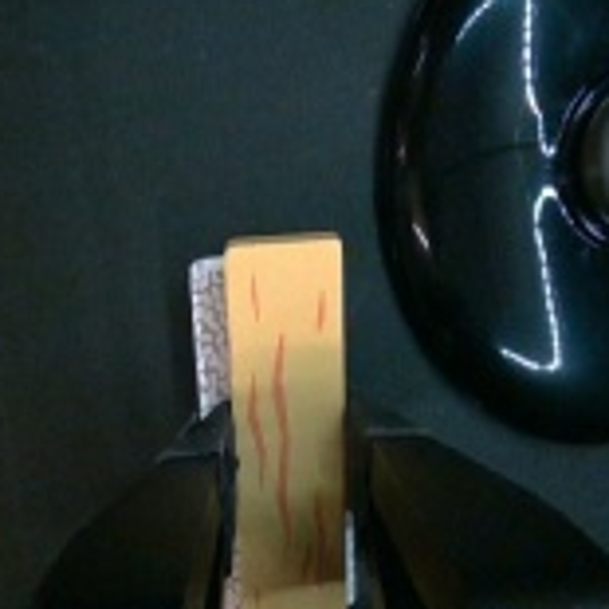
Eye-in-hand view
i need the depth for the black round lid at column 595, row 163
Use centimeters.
15.8 cm
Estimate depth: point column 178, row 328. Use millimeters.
173 mm
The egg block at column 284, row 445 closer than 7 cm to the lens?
nope
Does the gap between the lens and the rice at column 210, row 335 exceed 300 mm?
nope
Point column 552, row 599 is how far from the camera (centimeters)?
7.4 cm
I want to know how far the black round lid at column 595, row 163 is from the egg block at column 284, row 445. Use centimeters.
9.4 cm
